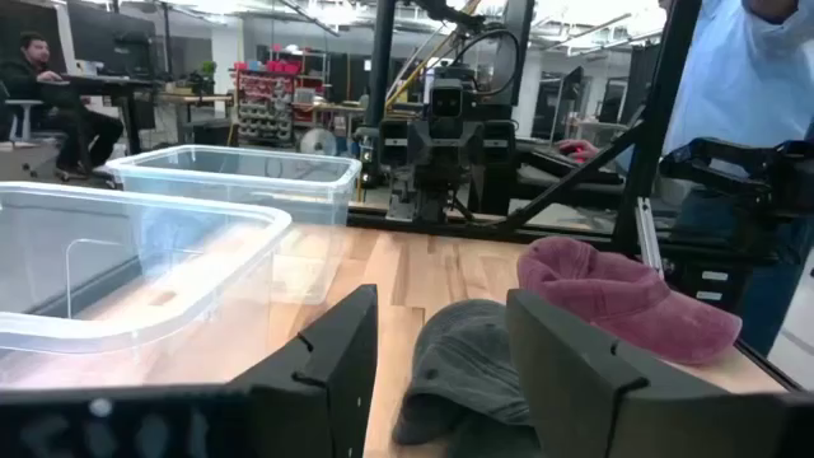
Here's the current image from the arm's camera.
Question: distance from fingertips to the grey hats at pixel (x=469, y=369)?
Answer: Approx. 228 millimetres.

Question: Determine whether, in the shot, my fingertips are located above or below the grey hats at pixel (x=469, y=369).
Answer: Above.

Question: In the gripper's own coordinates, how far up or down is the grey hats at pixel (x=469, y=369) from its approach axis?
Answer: Down: 152 millimetres.

